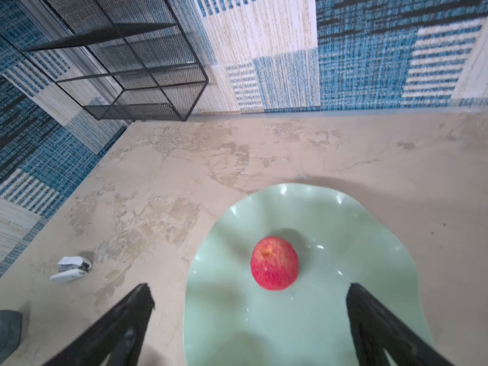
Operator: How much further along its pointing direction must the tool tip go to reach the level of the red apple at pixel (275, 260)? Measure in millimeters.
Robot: 106 millimeters along the approach axis.
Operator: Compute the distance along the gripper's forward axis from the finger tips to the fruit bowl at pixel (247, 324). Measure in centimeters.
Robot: The fruit bowl at pixel (247, 324): 8.5 centimeters.
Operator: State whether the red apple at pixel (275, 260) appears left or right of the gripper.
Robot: Right!
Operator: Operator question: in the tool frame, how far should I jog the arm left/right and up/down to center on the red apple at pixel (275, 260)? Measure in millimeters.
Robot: It's 31 millimeters to the right and 90 millimeters down.
